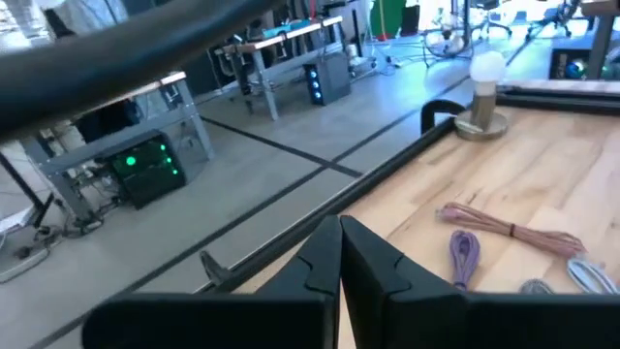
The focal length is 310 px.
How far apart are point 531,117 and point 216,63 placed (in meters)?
4.96

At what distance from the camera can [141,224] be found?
2294mm

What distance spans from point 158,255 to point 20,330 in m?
0.72

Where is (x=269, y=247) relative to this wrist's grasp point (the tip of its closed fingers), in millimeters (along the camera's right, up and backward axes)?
(-71, -82, -345)

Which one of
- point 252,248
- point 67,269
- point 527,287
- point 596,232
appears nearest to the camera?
point 527,287

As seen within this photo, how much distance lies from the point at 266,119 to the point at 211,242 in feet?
7.04

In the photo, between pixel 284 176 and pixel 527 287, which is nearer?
pixel 527 287

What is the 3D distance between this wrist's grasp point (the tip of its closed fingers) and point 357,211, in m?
0.40

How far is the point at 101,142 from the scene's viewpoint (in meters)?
2.34

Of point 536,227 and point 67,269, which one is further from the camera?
point 67,269

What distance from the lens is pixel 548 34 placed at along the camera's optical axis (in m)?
3.69

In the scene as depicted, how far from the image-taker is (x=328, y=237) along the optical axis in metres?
0.09

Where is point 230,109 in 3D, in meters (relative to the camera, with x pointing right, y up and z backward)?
(-1.189, 0.996, -4.547)

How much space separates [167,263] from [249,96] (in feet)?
9.50

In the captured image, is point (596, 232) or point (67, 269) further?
point (67, 269)

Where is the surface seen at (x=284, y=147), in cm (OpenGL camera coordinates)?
(-26.2, 28.2, -296.7)

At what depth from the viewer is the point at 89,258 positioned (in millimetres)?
2056

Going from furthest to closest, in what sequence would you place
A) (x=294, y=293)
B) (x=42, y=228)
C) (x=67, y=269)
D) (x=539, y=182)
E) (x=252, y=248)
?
(x=42, y=228)
(x=67, y=269)
(x=252, y=248)
(x=539, y=182)
(x=294, y=293)

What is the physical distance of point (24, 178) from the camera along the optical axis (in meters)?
2.57

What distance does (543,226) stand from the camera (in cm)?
39.8

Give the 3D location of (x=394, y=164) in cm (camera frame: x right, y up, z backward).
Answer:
(15.3, 2.5, -58.2)

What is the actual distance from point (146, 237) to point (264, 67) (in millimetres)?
2358

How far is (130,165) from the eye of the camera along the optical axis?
237.0cm

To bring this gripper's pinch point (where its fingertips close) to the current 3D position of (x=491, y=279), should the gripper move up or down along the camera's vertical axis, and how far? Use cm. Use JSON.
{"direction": "down", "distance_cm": 9.5}

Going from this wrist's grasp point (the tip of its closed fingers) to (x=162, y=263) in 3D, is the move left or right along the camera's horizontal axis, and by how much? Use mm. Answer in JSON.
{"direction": "left", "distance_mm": 906}

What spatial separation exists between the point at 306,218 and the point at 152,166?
7.726ft

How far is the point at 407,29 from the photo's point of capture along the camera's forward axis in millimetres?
4967
